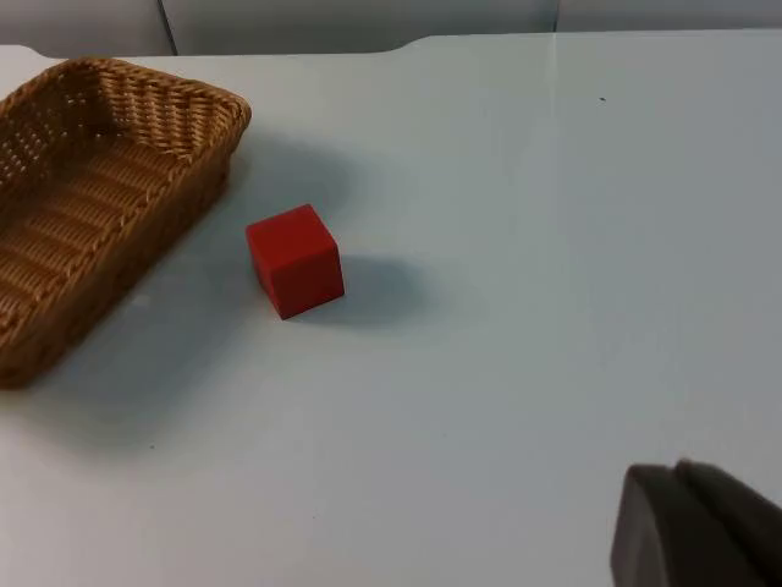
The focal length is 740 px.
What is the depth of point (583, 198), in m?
0.58
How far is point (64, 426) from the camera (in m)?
0.46
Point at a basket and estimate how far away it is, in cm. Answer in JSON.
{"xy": [86, 197], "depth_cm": 60.3}
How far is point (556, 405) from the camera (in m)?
0.46
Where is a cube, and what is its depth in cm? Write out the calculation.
Pixel: (295, 261)
Endpoints: (278, 214), (315, 306)
Size in pixels = √((315 − 278)² + (306 − 214)²) = 99 px
Physical size ≈ 6.7 cm
Depth = focal length × physical size ÷ size in pixels = 740 × 6.7 ÷ 99 = 50.1 cm
